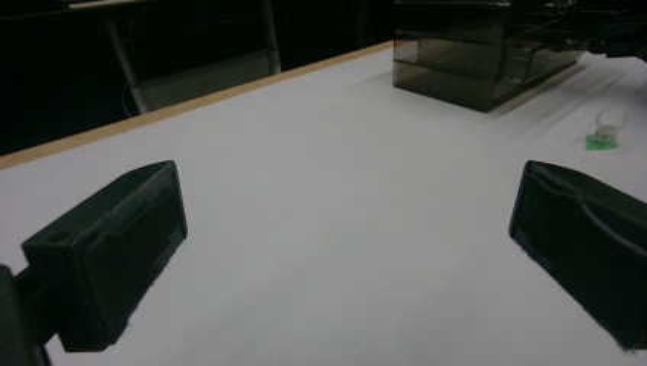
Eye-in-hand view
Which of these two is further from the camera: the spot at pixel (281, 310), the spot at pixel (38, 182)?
the spot at pixel (38, 182)
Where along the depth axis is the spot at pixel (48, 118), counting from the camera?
1.108 m
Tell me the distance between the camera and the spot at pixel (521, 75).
0.358 m
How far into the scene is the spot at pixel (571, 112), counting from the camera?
0.337 m
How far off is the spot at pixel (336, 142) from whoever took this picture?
0.322 m
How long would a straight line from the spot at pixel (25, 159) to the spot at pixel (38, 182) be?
0.071 m
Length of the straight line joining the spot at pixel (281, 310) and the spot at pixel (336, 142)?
0.187 m
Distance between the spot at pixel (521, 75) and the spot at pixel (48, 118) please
1.372 m
